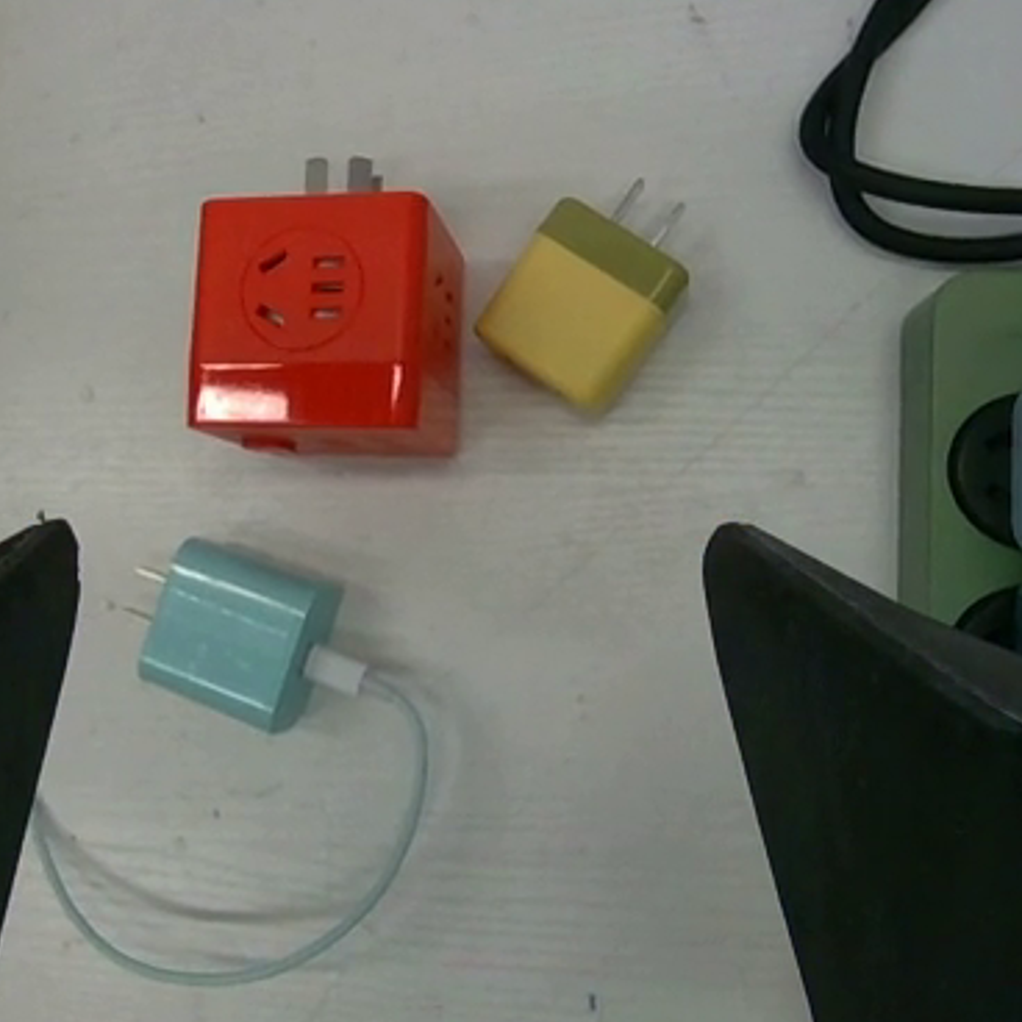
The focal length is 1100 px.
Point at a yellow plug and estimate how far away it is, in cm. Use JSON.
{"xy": [579, 312], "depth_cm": 28.2}
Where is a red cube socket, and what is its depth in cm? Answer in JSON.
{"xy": [331, 292], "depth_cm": 26.4}
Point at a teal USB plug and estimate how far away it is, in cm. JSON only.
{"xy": [240, 626], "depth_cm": 29.0}
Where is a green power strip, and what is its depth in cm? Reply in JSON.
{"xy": [992, 334], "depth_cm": 25.7}
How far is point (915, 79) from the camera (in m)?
0.297
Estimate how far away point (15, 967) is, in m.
0.319
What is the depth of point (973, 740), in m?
0.080
